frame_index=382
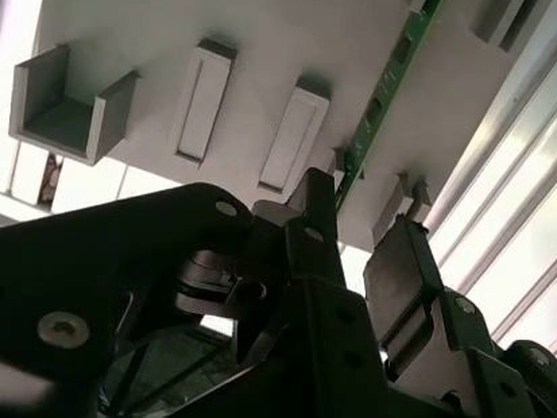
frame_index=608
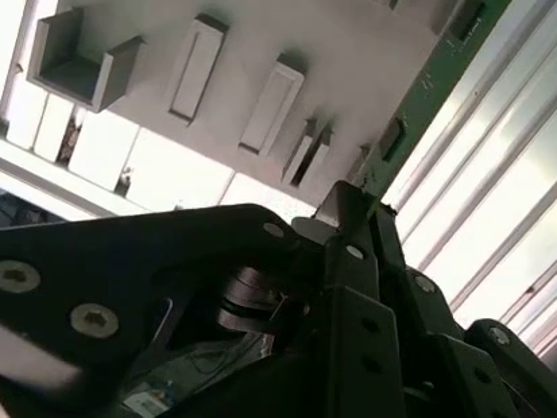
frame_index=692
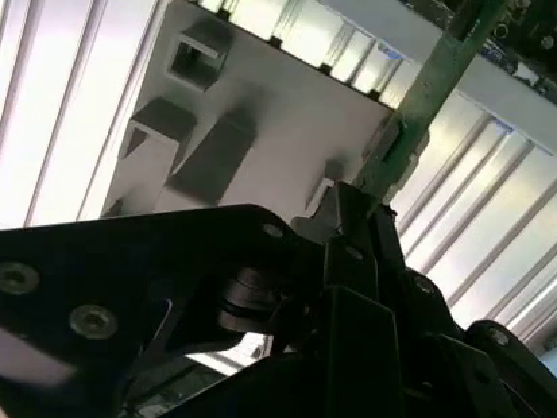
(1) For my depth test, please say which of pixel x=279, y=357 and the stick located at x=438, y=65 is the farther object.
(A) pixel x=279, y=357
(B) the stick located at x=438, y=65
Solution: (B) the stick located at x=438, y=65
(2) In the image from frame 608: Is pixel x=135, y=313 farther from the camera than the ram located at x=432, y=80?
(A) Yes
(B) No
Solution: (B) No
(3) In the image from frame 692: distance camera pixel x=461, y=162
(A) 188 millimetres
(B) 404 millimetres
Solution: (B) 404 millimetres
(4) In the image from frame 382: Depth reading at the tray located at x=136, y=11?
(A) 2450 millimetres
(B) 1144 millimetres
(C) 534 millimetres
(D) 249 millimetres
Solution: (D) 249 millimetres
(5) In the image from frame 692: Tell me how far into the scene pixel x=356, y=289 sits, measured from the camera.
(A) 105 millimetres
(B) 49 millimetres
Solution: (A) 105 millimetres
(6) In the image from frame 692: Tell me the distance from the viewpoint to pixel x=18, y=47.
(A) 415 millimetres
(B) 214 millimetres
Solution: (A) 415 millimetres
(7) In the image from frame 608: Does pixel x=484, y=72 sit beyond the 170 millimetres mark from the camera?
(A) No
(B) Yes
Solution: (B) Yes
